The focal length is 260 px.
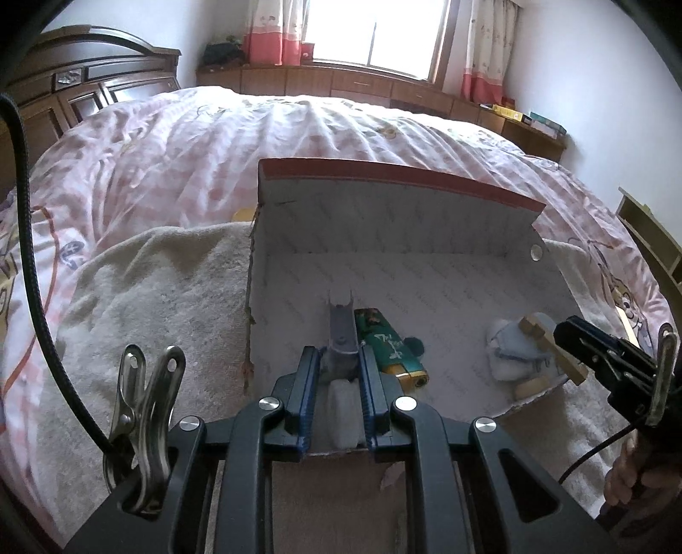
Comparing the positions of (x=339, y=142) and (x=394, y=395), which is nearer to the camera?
(x=394, y=395)

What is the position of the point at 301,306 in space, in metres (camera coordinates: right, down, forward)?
(-0.031, 0.015, 0.198)

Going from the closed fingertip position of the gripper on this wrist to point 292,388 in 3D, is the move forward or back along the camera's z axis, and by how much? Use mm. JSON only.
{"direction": "back", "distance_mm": 42}

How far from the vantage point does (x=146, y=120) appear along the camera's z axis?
1.307 feet

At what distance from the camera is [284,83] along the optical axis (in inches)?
64.66

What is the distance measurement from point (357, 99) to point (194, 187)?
2.162 metres

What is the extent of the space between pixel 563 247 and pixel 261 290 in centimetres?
45.2

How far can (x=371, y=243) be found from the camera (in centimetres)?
23.5

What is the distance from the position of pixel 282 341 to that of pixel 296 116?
0.456 meters

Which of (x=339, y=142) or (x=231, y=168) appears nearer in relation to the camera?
(x=231, y=168)

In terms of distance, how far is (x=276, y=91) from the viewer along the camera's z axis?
1680 mm

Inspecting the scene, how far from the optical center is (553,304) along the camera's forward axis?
211 mm

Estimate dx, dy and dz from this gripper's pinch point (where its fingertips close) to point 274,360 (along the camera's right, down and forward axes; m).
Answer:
(-0.045, 0.015, 0.038)

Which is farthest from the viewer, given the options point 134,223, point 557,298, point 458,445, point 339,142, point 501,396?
point 339,142

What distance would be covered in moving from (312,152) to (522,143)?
2.458 metres

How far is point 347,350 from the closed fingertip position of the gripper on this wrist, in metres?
0.004

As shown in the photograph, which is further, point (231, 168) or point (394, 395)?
point (231, 168)

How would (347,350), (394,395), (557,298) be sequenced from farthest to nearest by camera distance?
1. (557,298)
2. (347,350)
3. (394,395)

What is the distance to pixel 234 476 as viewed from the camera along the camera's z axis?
4.8 centimetres

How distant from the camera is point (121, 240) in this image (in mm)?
220

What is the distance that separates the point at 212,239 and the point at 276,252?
67 mm

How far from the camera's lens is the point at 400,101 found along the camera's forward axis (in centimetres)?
185.5

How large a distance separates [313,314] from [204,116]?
0.598 meters

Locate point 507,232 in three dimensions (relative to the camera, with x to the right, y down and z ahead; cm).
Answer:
(18.1, -6.0, 24.1)

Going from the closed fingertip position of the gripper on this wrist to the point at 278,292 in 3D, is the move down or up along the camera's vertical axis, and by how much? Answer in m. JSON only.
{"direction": "up", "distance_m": 0.030}

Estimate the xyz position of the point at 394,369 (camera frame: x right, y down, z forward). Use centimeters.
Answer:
(2.7, 4.2, 12.8)

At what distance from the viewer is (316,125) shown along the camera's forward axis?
0.385 metres
